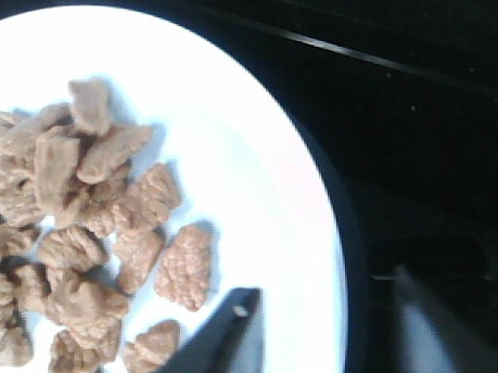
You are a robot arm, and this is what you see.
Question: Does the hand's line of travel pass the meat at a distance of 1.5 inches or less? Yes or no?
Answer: no

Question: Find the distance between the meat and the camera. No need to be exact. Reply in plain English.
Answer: The meat sits about 7 inches away.

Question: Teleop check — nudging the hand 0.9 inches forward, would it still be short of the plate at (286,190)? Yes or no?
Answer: yes

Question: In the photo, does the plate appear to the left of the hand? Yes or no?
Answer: yes

